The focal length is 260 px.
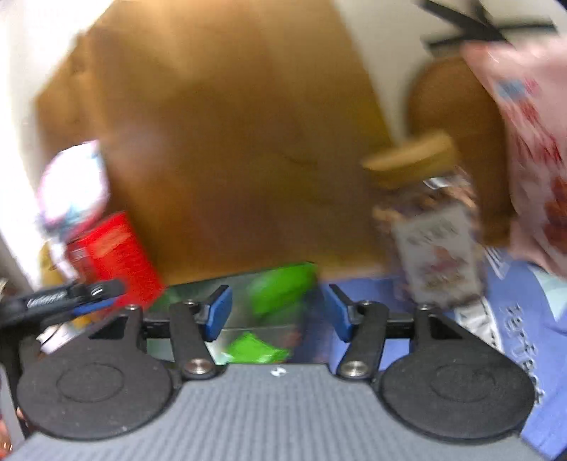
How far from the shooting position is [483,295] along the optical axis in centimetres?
18.0

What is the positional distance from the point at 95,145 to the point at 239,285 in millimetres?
345

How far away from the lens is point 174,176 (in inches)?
14.93

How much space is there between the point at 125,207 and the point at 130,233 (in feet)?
0.216

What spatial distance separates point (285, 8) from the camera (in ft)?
0.733

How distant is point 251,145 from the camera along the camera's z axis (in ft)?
1.059

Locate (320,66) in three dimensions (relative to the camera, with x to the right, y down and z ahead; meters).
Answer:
(0.050, -0.179, 0.251)

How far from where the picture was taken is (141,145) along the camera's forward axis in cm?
36.8

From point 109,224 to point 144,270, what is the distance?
102mm

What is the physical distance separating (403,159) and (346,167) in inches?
5.15

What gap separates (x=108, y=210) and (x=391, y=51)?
523 millimetres

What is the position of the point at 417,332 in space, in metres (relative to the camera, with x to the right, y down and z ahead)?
(0.044, 0.033, 0.069)

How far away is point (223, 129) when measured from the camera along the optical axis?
319 millimetres

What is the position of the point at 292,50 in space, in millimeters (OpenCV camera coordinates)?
(18, -198, 249)

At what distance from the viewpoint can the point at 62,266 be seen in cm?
32.8

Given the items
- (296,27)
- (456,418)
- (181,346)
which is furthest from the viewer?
(296,27)

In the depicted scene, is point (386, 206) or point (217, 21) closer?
point (386, 206)

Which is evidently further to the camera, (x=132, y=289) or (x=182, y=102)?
(x=132, y=289)

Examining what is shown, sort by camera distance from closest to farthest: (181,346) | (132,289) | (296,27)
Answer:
1. (181,346)
2. (296,27)
3. (132,289)

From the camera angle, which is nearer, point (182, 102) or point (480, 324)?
point (480, 324)

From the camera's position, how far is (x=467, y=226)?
16.6 centimetres

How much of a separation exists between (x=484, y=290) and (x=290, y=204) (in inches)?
10.22

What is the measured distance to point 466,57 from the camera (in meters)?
0.181
